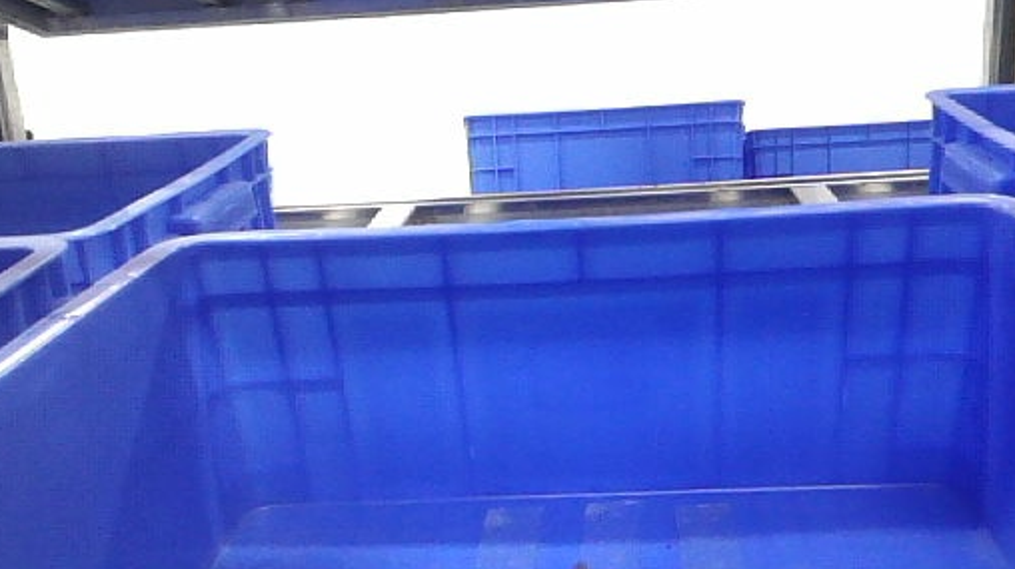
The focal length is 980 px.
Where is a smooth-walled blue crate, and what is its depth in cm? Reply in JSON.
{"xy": [656, 142], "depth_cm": 140.7}
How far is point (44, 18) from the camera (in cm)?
196.5
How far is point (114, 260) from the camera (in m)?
0.544
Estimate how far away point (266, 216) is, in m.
0.774
